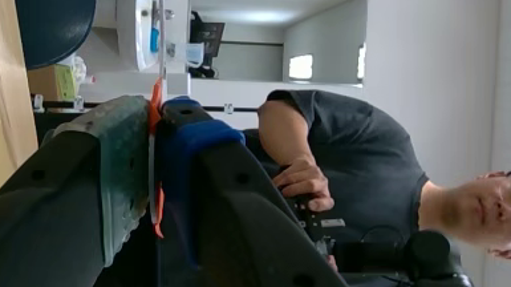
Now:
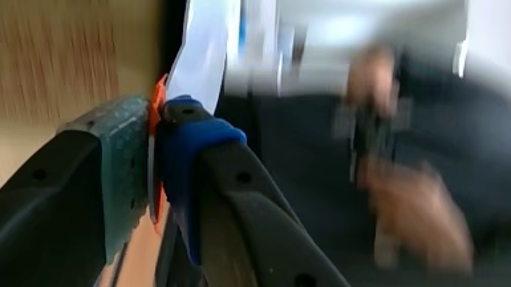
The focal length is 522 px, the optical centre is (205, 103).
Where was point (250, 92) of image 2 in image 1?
hidden
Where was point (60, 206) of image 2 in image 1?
on the gripper
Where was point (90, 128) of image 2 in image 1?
on the gripper
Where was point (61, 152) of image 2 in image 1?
on the gripper
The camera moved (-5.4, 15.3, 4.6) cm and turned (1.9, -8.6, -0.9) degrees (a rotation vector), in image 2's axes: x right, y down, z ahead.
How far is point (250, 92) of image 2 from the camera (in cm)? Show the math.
Same point in image 1: hidden, so can't triangulate
Depth by eye ≈ 98.7 cm
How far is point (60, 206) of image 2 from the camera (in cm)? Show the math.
Same point in image 1: it moves with the camera, so can't triangulate
Depth by eye ≈ 7.9 cm
